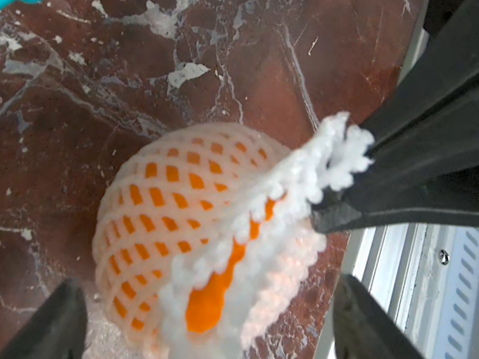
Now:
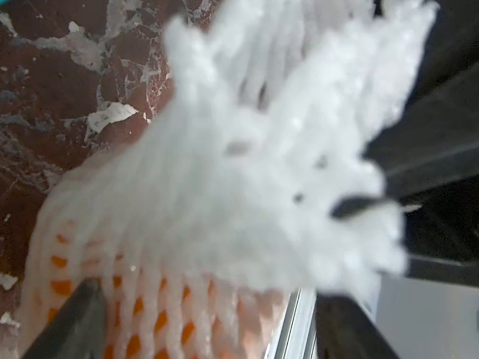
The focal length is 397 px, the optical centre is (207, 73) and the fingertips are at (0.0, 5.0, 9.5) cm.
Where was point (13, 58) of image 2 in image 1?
[107, 34]
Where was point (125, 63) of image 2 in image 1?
[195, 30]
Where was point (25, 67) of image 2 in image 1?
[116, 40]
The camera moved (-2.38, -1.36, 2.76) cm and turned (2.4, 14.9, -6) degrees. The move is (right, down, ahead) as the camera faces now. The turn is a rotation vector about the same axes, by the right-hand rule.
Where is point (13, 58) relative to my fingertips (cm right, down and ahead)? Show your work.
Match in image 1: (107, 34)
Lens distortion: small, but non-square pixels can throw off triangulation
Estimated depth ≈ 16.0 cm
Right of the camera = (x - centre x) * depth / focal length = (13 - 207) * 16.0 / 397 = -7.8 cm
Down from the camera = (y - centre y) * depth / focal length = (58 - 73) * 16.0 / 397 = -0.6 cm
Offset = (right, down, depth) - fingertips = (-7.8, -0.6, 16.0) - (0.0, 5.0, 9.5) = (-7.8, -5.6, 6.5) cm
Between the fingers? no
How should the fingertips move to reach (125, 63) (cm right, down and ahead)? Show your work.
Match in image 1: (195, 30)
Lens distortion: small
With the camera's turn undone = (195, 30) rotated by (-2.4, -14.9, 6) degrees = (93, 39)
Parallax in x = 93 - 125 = -32 px
Pixels from centre = 93 - 207 = -114 px
Depth = (focal length * move right - pixels from centre * move ahead) / parallax = (397 * (-2.38) - (-114) * 2.76) / (-32) = (-944.86 - (-314.64)) / (-32) = -630.22 / (-32) = 19.7 cm
Right of the camera = (x - centre x) * depth / focal length = (125 - 207) * 19.7 / 397 = -4.1 cm
Down from the camera = (y - centre y) * depth / focal length = (63 - 73) * 19.7 / 397 = -0.5 cm
Offset = (right, down, depth) - fingertips = (-4.1, -0.5, 19.7) - (0.0, 5.0, 9.5) = (-4.1, -5.5, 10.2) cm
Between the fingers? no
